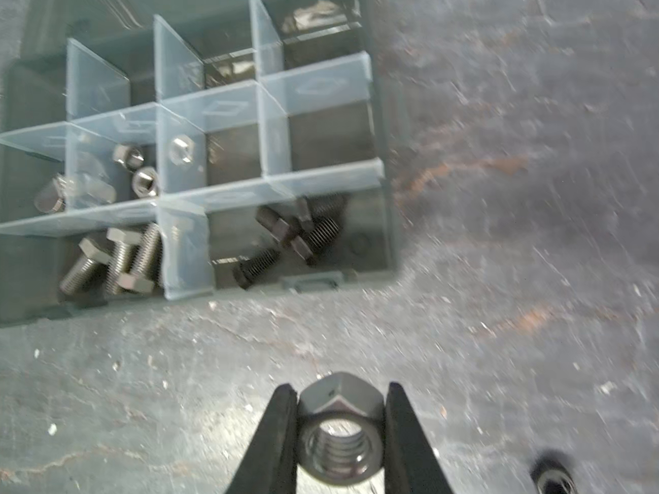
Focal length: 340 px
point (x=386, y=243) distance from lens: 240 mm
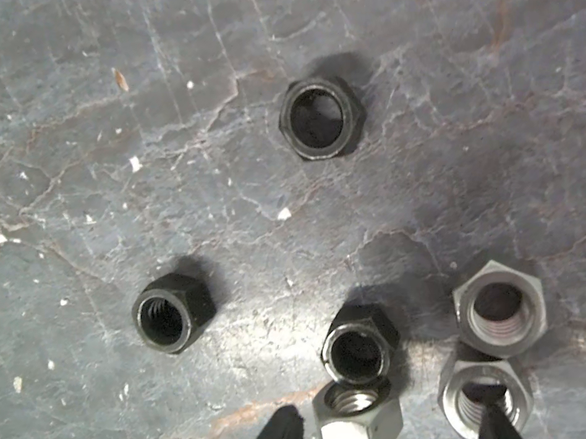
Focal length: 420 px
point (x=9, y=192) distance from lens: 173 mm
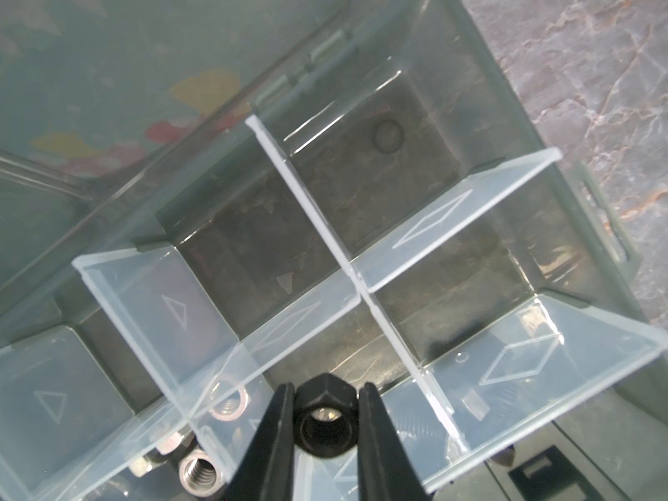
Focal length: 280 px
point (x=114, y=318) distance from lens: 91 mm
